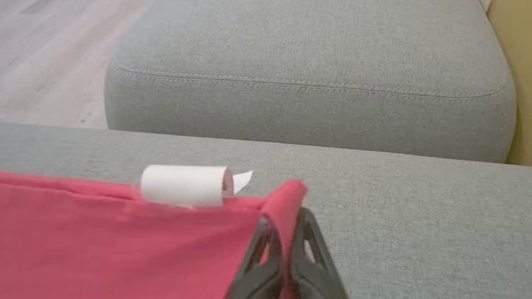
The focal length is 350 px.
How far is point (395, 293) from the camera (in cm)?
19.2
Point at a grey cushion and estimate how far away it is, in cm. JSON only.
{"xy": [314, 41], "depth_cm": 43.7}
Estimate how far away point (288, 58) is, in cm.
42.8
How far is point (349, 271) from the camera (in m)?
0.201
